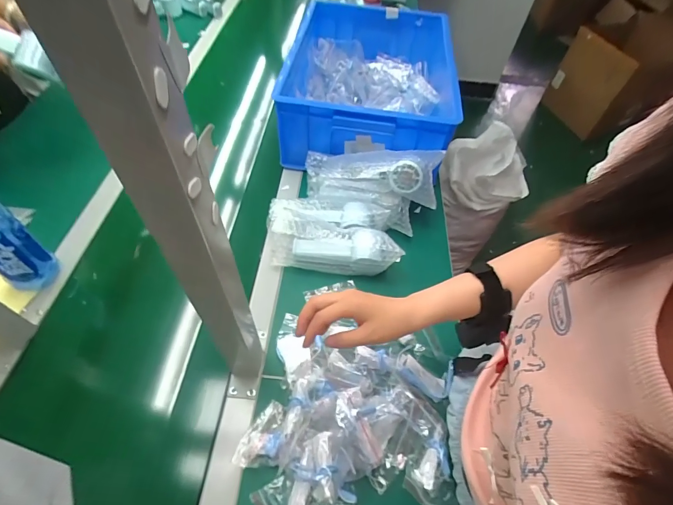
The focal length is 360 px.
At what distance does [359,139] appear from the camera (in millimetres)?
690

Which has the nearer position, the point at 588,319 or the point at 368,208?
the point at 588,319

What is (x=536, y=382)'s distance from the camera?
22.0 centimetres

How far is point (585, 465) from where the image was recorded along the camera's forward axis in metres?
0.166

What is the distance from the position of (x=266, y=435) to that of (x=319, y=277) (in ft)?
0.838

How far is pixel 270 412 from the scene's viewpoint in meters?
0.474

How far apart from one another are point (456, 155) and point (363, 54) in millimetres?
527

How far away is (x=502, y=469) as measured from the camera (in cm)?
28.9

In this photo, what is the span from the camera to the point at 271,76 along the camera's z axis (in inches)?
76.71

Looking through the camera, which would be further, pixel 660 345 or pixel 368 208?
pixel 368 208

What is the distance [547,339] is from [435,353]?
323 millimetres

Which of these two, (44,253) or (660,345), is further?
(44,253)

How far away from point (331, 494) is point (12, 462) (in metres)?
0.321

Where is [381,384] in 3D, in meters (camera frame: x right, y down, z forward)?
(0.063, 0.185, 0.502)

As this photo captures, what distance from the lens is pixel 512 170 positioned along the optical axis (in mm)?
1372

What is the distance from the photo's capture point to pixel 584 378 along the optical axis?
18.6cm

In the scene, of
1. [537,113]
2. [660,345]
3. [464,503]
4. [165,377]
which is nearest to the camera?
[660,345]

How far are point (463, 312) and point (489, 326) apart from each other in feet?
0.130

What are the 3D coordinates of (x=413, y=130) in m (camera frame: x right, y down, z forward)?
(0.141, -0.224, 0.659)

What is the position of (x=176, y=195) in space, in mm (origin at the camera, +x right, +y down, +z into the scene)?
(-101, -36, 225)

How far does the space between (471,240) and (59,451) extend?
4.406 feet

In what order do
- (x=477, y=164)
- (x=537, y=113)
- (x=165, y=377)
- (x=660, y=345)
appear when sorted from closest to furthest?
(x=660, y=345) < (x=165, y=377) < (x=477, y=164) < (x=537, y=113)

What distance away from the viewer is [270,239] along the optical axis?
0.587m
